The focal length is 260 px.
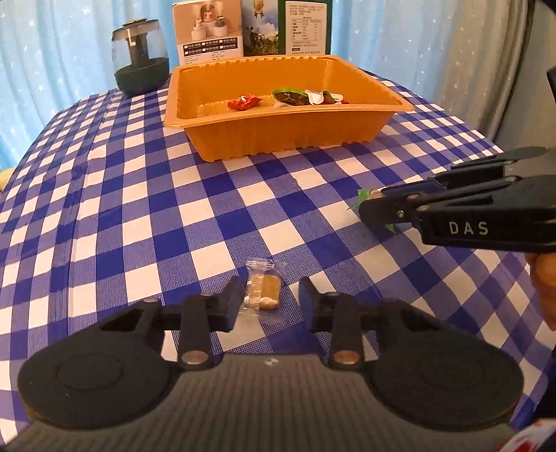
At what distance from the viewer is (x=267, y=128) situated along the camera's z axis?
24.2 cm

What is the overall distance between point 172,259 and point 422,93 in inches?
44.87

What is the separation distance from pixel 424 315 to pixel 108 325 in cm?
10.8

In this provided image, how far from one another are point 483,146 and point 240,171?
1.357ft

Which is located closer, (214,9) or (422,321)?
(422,321)

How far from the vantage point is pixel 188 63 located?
0.429 m

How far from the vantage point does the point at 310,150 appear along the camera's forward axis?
284 mm

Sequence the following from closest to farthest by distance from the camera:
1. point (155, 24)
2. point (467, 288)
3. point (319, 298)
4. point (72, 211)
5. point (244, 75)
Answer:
point (319, 298) < point (467, 288) < point (72, 211) < point (244, 75) < point (155, 24)

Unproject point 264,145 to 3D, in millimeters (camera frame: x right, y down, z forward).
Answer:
(-7, -78, 265)

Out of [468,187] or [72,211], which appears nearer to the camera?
[468,187]

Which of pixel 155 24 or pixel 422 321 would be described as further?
pixel 155 24

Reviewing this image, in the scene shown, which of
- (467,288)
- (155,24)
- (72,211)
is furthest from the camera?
(155,24)

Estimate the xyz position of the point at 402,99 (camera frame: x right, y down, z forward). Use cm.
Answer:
(16.2, -14.7, 26.3)

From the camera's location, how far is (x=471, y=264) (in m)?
0.177

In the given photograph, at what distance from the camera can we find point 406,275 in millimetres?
174

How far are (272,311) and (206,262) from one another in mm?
61

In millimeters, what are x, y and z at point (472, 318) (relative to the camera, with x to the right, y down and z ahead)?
(155, 76, 143)

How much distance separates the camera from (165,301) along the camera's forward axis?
0.162 meters

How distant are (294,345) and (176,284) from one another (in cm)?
9.1

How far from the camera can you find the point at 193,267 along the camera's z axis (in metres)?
0.182

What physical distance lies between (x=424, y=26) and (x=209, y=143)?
96.9cm

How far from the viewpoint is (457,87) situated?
84.5 cm

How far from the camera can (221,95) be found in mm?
365
